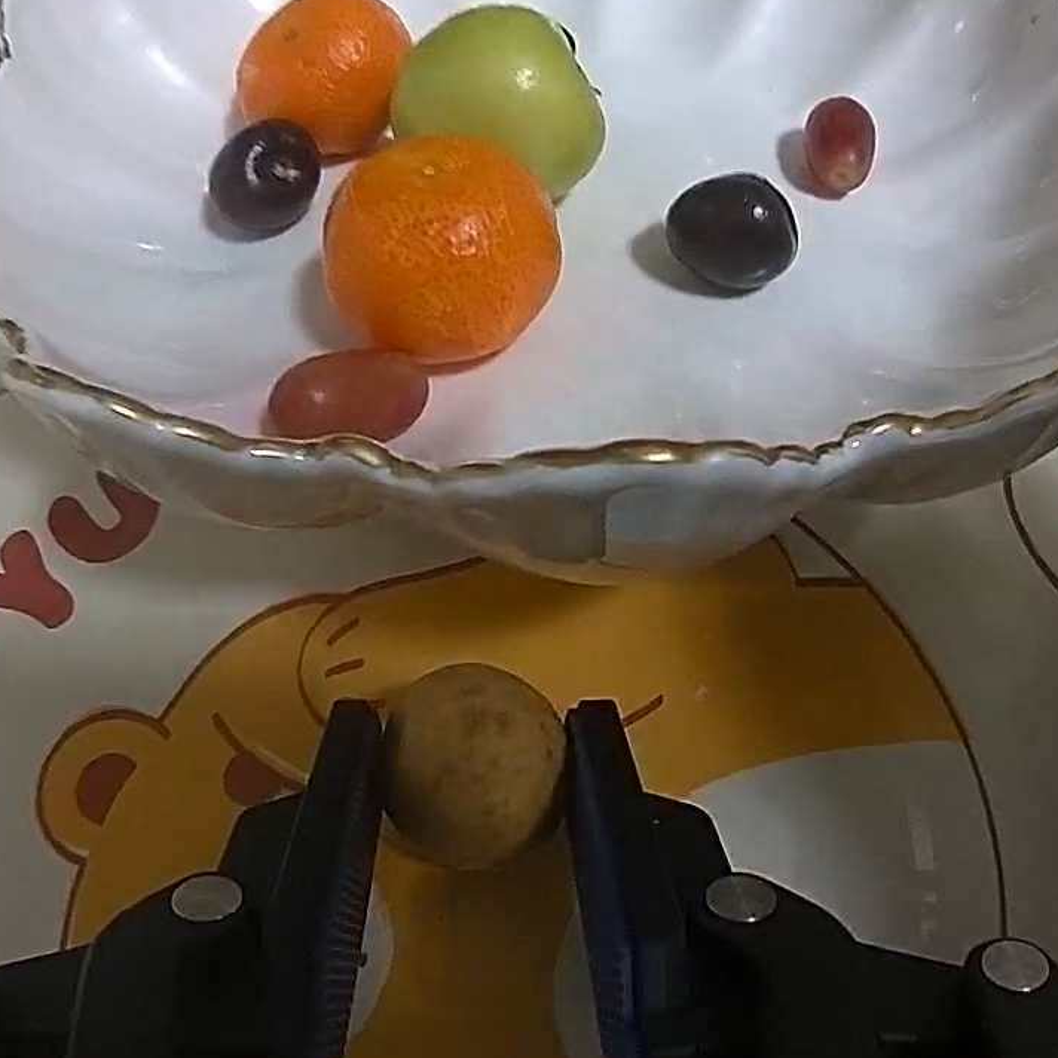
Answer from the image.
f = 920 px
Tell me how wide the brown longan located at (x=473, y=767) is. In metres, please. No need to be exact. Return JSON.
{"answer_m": 0.02}

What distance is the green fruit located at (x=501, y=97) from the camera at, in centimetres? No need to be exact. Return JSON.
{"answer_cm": 18}

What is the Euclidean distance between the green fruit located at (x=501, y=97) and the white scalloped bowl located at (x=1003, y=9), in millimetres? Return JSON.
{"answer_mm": 149}

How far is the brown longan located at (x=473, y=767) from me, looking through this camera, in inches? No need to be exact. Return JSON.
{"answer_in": 4}

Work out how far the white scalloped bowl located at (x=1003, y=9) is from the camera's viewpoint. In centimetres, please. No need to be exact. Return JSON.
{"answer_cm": 19}

